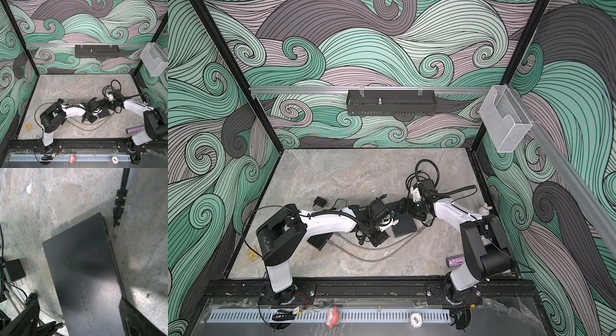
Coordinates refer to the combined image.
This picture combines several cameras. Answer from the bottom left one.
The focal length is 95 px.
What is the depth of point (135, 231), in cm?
10.2
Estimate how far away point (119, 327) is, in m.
0.105
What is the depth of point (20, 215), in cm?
21.8
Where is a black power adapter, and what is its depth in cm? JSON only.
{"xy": [14, 270], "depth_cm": 24.0}
